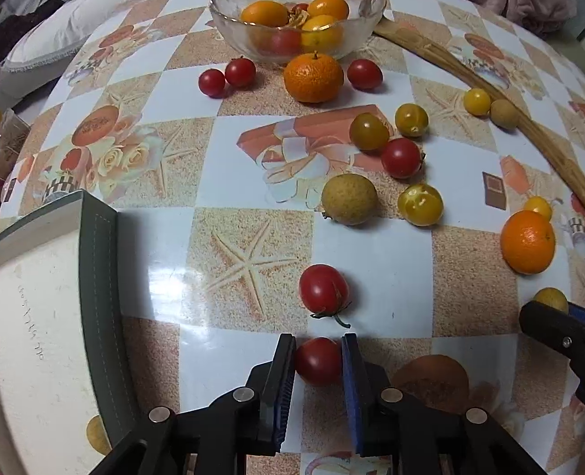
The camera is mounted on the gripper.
Q1. farther from camera: the spot at (304, 33) than the spot at (337, 409)?
A1. yes

Q2. Identify whichever of the spot at (454, 424) and the spot at (224, 233) lies farther from the camera.
A2. the spot at (224, 233)

Q3. Calculate the distance from the spot at (109, 224) to the spot at (337, 409).
A3. 162 millimeters

Q4. The spot at (475, 78) — depth?
A4. 171 millimeters

Q5. Give an estimate of the distance between the spot at (224, 233) and the spot at (475, 78).
A5. 235 millimeters

Q6. Distance of the spot at (341, 183) from the lens?
A6. 125 millimeters

Q7. Tell me how far into the scene the spot at (109, 224) sits, measured from the camera.
A7. 137 millimeters

Q8. Using depth, how far is the spot at (304, 33) from the spot at (341, 183)?
A8. 106 millimeters

